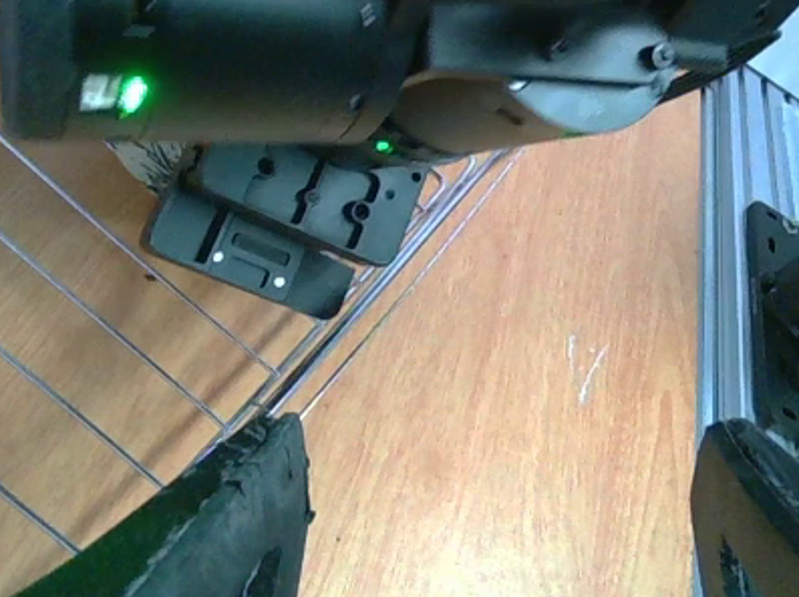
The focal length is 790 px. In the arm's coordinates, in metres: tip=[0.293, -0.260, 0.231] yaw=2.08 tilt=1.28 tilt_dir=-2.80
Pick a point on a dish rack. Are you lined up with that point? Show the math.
Dish rack: at (47, 370)
Spot straight below the gripper: below the image
Error right in the image ≈ -0.069 m
Error up in the image ≈ 0.108 m
Image right, in the arm's axes = (cos(yaw), sin(yaw)) = (cos(2.08), sin(2.08)) = (-0.487, 0.873)
Image up, in the arm's axes = (-sin(yaw), cos(yaw)) = (-0.873, -0.487)
Move = error right * image right + error up * image up = -0.069 * (-0.487, 0.873) + 0.108 * (-0.873, -0.487) = (-0.061, -0.113) m
Goal = tip + move = (0.293, -0.260) + (-0.061, -0.113) = (0.232, -0.373) m
Length of the move = sqrt((-0.061)^2 + (-0.113)^2) = 0.128 m
Lined up (within 0.02 m)? 0.128 >= 0.02, so no
